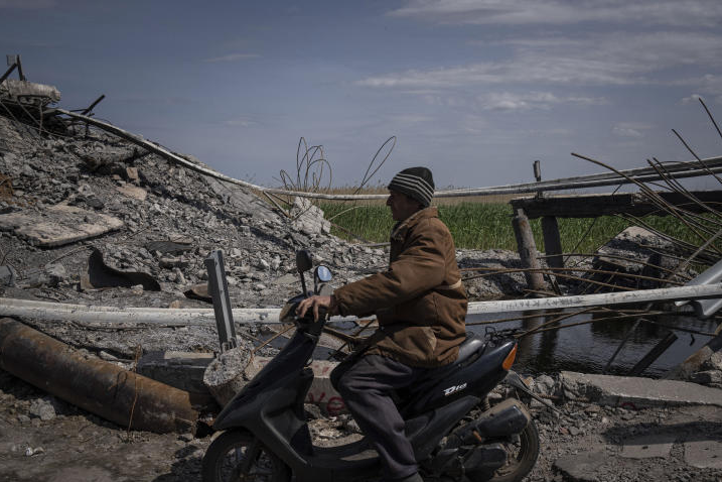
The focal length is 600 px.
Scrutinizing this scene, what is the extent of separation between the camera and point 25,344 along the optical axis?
14.5 ft

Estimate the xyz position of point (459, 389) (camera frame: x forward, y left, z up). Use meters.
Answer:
(2.95, -0.49, -0.74)

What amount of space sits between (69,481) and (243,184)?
761cm

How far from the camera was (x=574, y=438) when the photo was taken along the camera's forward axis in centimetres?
365

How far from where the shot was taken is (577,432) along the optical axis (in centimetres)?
369

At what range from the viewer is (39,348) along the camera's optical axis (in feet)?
14.4

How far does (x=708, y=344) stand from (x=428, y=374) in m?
3.01

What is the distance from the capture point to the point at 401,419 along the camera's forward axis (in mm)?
2865

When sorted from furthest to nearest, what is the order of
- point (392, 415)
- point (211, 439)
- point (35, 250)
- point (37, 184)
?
point (37, 184), point (35, 250), point (211, 439), point (392, 415)

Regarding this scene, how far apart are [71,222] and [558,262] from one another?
8501mm

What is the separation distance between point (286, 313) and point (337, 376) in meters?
0.41

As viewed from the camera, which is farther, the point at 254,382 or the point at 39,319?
the point at 39,319

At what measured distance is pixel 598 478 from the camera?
3.08 metres

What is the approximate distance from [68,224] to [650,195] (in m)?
7.32

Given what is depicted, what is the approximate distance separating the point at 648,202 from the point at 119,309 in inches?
313

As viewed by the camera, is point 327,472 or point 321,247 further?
point 321,247

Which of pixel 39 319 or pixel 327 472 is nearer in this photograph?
pixel 327 472

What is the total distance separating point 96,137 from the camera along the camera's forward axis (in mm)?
11727

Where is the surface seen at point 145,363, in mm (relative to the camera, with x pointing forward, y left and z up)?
(4491, 1581, -902)

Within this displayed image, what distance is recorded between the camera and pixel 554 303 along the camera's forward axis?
3.83 metres

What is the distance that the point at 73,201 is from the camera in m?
9.36

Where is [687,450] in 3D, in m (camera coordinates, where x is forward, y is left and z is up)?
(3.20, -1.78, -1.14)

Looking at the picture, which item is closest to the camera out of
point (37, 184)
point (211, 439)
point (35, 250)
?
point (211, 439)
